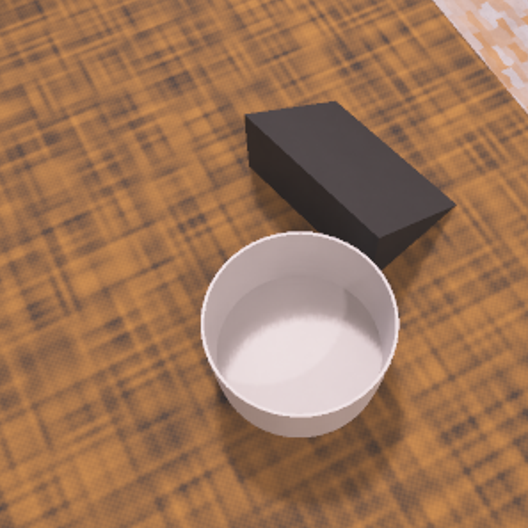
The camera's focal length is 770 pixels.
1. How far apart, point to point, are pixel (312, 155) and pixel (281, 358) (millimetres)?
about 85 mm
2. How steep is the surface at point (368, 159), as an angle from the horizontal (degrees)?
about 36°
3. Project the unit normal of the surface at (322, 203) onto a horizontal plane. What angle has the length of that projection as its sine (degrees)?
about 90°
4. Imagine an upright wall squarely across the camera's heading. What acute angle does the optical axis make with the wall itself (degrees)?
about 26°
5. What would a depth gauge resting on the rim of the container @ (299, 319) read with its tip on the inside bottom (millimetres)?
about 35 mm
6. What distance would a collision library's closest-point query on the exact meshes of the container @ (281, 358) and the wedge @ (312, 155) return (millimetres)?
about 9 mm
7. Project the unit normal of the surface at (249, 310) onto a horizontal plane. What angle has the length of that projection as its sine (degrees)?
about 0°
